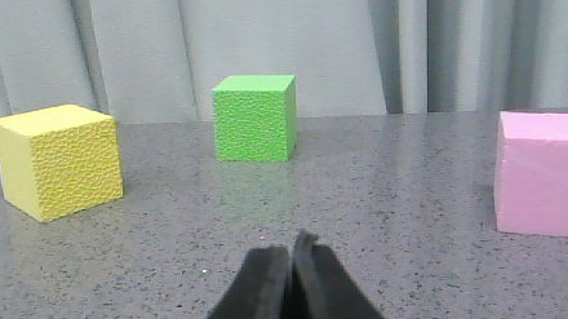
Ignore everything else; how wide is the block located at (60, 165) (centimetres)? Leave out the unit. 8.2
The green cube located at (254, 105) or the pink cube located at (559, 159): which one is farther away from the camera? green cube
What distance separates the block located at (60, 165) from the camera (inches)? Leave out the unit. 16.5
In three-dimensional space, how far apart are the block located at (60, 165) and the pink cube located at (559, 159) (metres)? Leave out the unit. 0.311
